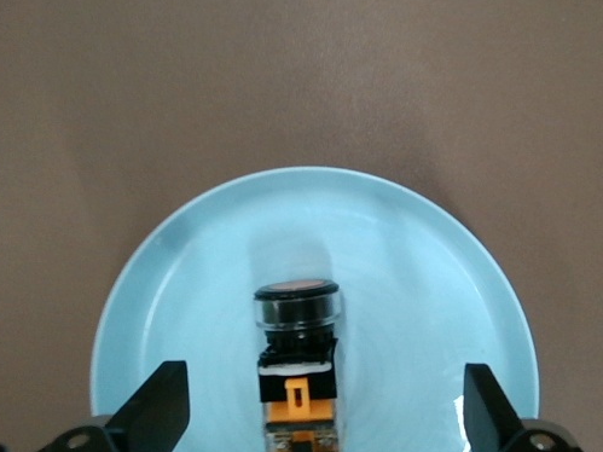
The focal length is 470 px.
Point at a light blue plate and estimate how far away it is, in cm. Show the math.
Pixel: (430, 306)
Edges: (98, 331), (528, 331)
Apparent span = 528 - 98 = 430 px
True span ≈ 17.9 cm
Depth = focal length · true span / apparent span = 470 · 17.9 / 430 = 19.6 cm
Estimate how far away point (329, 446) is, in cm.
18.1
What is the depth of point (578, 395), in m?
0.208
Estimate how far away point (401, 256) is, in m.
0.203
